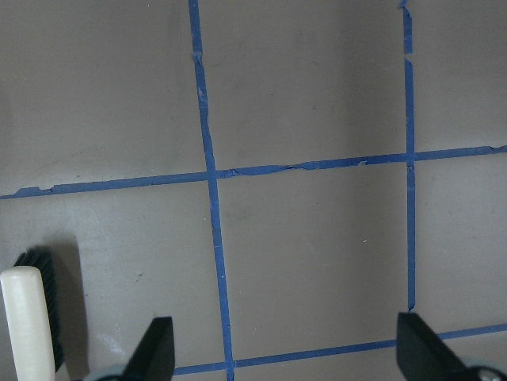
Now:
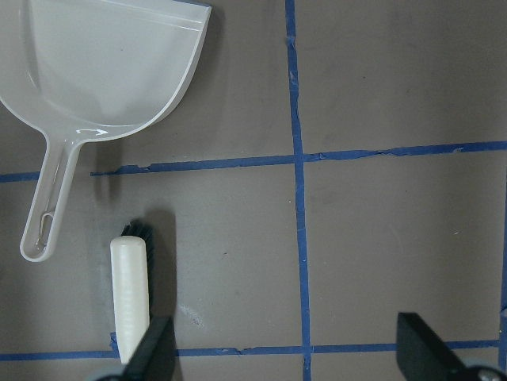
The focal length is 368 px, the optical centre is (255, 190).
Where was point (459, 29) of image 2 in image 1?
[359, 48]
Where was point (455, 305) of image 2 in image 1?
[368, 309]
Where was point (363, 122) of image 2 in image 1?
[273, 138]
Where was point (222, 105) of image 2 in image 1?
[129, 122]
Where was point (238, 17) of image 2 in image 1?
[142, 31]
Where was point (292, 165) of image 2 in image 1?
[206, 182]
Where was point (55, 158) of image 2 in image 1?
out of view
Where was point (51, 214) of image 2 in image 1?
out of view
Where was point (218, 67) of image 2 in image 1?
[122, 82]
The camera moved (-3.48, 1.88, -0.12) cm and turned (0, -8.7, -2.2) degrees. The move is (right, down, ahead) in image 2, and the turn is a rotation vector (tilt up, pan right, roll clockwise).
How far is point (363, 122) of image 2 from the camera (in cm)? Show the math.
Match in image 1: (273, 138)
Lens distortion: small
Corrected for the turn = (273, 138) rotated by (0, 8.7, 2.2) degrees = (332, 139)
Disparity in x = 332 - 363 = -31 px
Pixels from centre = 332 - 255 = 77 px
Depth = (focal length * move right - pixels from centre * move ahead) / disparity = (368 * (-3.48) - 77 * (-0.12)) / (-31) = (-1280.64 - (-9.24)) / (-31) = -1271.4 / (-31) = 41.0 cm
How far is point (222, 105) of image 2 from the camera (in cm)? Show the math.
Match in image 1: (129, 122)
Lens distortion: small
Corrected for the turn = (129, 122) rotated by (0, 8.7, 2.2) degrees = (191, 121)
Disparity in x = 191 - 222 = -31 px
Pixels from centre = 191 - 255 = -64 px
Depth = (focal length * move right - pixels from centre * move ahead) / disparity = (368 * (-3.48) - (-64) * (-0.12)) / (-31) = (-1280.64 - 7.68) / (-31) = -1288.32 / (-31) = 41.6 cm
